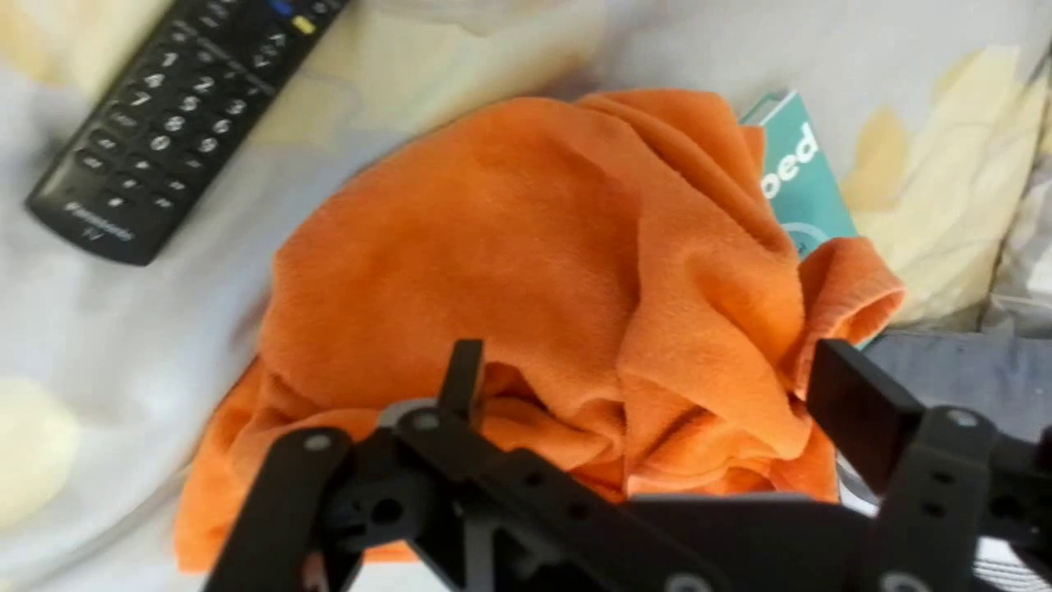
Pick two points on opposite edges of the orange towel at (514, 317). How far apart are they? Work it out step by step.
True size: about 28.3 cm
Edges: (258, 345), (892, 276)
Size in pixels = sqrt((892 - 258)^2 + (345 - 276)^2) = 638 px
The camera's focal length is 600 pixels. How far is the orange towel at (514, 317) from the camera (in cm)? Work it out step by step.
Depth = focal length * true size / size in pixels = 600 * 28.3 / 638 = 26.6 cm
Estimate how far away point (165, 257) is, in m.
0.278
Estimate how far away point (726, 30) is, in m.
0.370
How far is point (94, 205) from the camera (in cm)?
25.2
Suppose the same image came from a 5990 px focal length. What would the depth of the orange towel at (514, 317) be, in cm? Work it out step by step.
Depth = focal length * true size / size in pixels = 5990 * 28.3 / 638 = 265.7 cm
